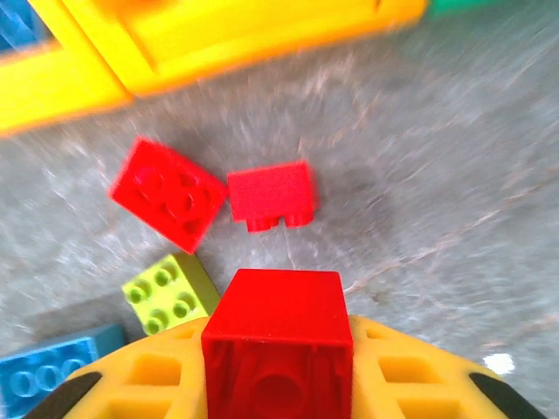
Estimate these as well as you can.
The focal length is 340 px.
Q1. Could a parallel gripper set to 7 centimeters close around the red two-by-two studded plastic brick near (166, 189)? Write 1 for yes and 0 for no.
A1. 1

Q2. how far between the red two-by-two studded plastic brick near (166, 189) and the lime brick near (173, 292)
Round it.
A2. About 5 centimeters.

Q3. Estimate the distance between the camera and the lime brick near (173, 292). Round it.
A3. About 15 centimeters.

